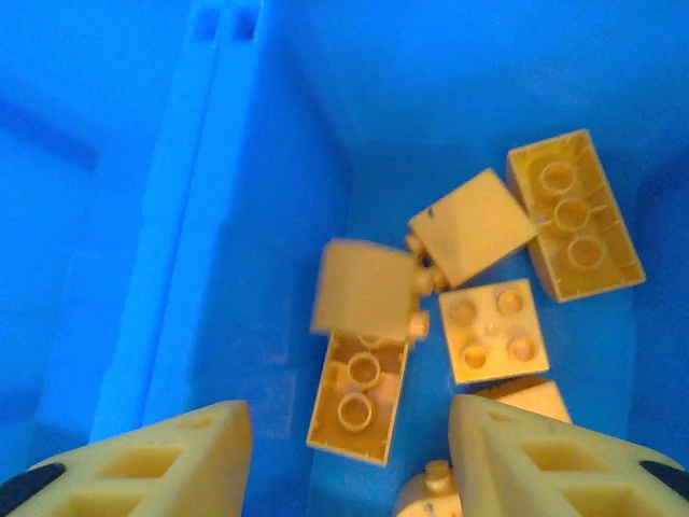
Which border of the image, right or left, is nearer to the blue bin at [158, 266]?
left

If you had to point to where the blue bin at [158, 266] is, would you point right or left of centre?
left

